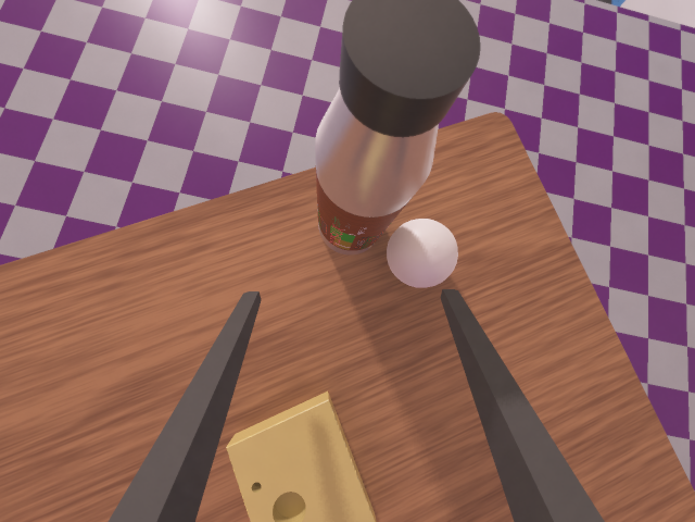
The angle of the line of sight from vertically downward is 11 deg.
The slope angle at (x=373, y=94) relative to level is 90 deg.
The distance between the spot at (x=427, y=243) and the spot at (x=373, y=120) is 10cm.
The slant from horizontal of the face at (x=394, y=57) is 0 deg.
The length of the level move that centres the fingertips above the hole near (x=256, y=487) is 11cm.
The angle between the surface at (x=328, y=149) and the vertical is 18 deg.
